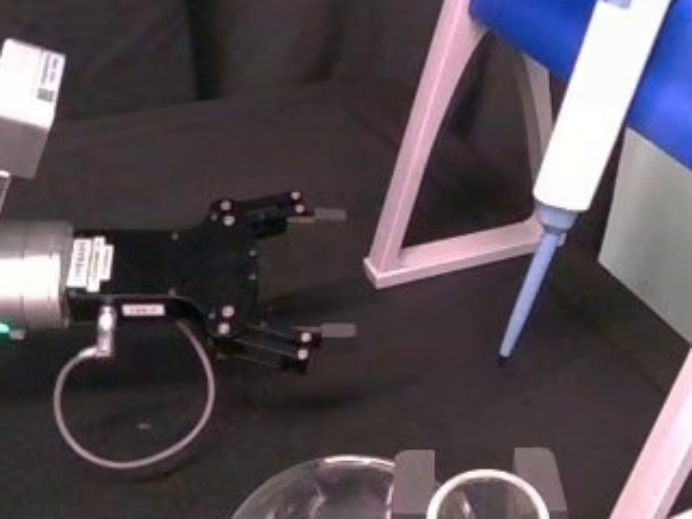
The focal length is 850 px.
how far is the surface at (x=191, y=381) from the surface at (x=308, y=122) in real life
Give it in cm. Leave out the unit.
36.6
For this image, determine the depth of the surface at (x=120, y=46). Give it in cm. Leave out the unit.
81.5
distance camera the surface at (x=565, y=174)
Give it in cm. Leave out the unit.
41.0
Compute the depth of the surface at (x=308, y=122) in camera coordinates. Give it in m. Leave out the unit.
0.843
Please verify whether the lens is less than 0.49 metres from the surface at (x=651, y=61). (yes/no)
yes
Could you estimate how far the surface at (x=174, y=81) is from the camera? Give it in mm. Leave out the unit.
855
